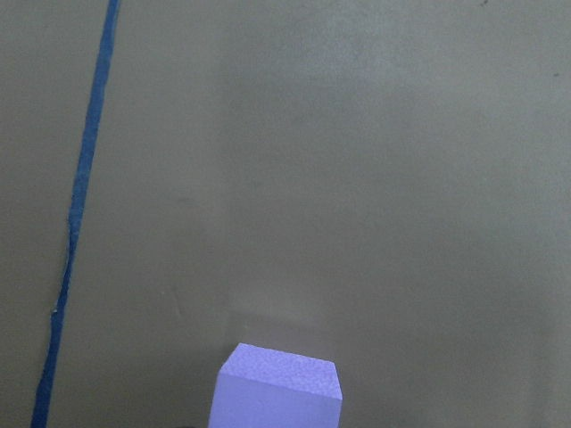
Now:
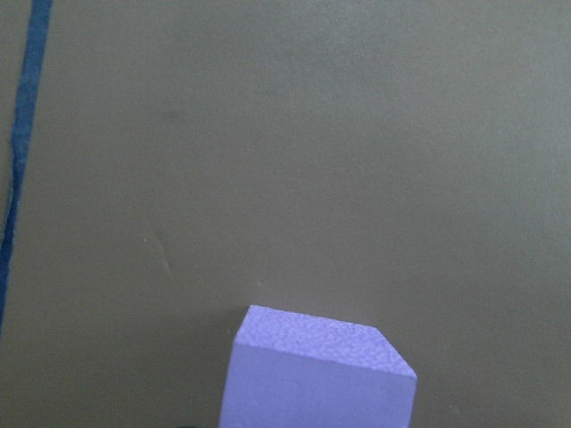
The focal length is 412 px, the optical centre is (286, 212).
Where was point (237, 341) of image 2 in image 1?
[221, 371]
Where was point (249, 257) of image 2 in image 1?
[239, 306]
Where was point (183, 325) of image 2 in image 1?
[189, 357]
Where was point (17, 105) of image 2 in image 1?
[73, 193]
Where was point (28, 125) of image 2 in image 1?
[81, 207]
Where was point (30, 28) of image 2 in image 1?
[84, 137]
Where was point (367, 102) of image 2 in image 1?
[327, 191]
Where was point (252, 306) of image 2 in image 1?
[240, 343]
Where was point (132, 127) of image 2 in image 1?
[155, 210]
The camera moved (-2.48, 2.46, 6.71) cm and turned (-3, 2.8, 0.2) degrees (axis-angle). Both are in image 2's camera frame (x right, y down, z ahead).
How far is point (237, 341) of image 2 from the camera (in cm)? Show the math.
In image 1: (221, 371)
Lens distortion: small
With the camera's turn undone = (221, 371) rotated by (3, -2.8, -0.2) degrees = (202, 348)
Shift in x = 202 - 237 = -35 px
Pixels from centre = 202 - 286 = -84 px
Depth = (focal length · move right - pixels from centre · move ahead) / shift = (412 · (-2.48) - (-84) · 6.71) / (-35) = (-1021.76 - (-563.64)) / (-35) = -458.12 / (-35) = 13.1 cm
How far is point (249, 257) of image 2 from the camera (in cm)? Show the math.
In image 1: (239, 306)
Lens distortion: small
With the camera's turn undone = (239, 306) rotated by (3, -2.8, -0.2) degrees = (219, 284)
Shift in x = 219 - 249 = -30 px
Pixels from centre = 219 - 286 = -67 px
Depth = (focal length · move right - pixels from centre · move ahead) / shift = (412 · (-2.48) - (-67) · 6.71) / (-30) = (-1021.76 - (-449.57)) / (-30) = -572.19 / (-30) = 19.1 cm
